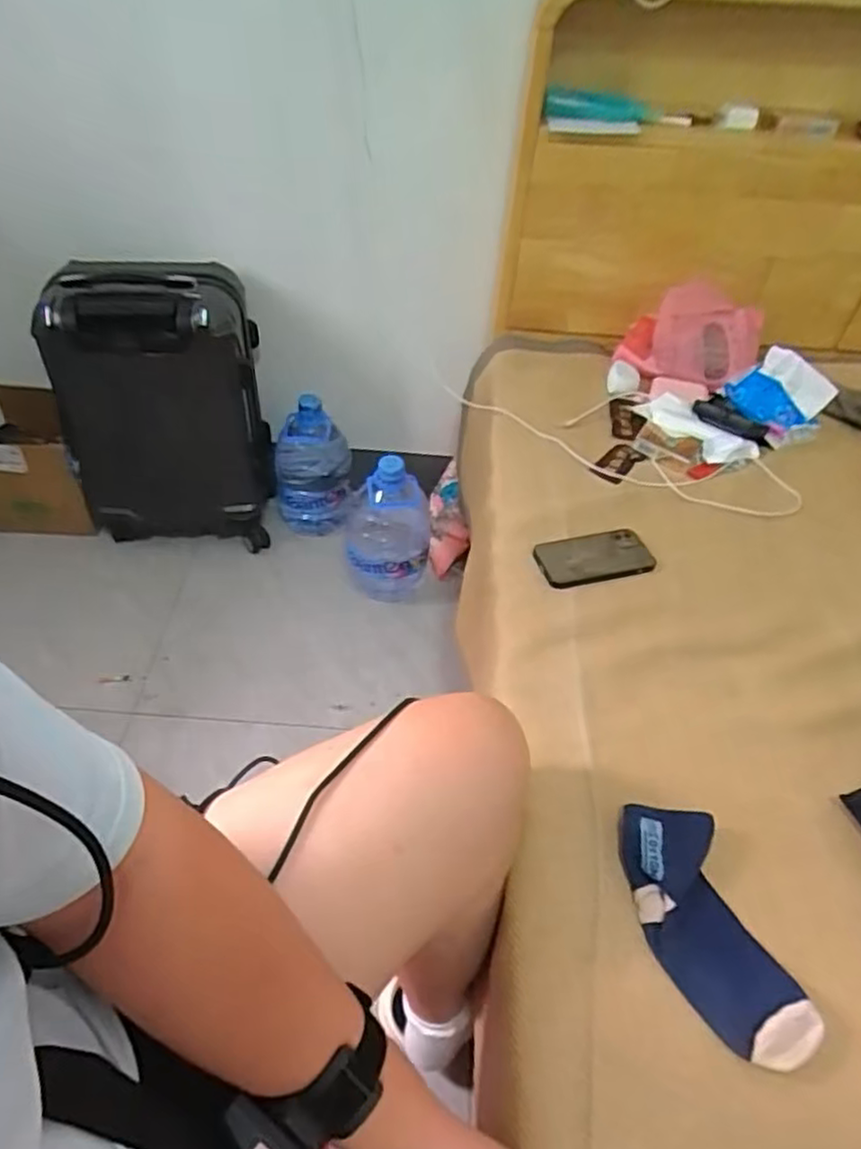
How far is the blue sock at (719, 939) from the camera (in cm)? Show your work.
Edges: (637, 805), (785, 1072)
Real span ≈ 25.3 cm
Span in pixels = √((785 − 637)² + (1072 − 805)²) = 305 px
Focal length ≈ 690 px
Distance = focal length × real span / span in pixels = 690 × 25.3 / 305 = 57.2 cm
